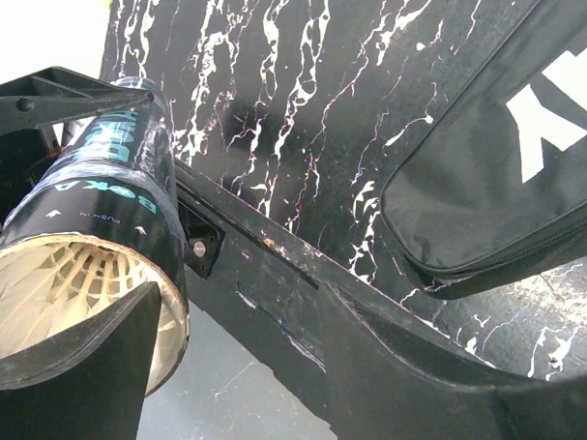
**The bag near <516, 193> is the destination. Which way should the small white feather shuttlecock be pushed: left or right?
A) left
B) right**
B)

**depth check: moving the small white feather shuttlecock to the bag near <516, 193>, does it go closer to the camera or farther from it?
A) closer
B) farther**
B)

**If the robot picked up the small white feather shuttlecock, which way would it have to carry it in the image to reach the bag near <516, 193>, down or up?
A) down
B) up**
B)

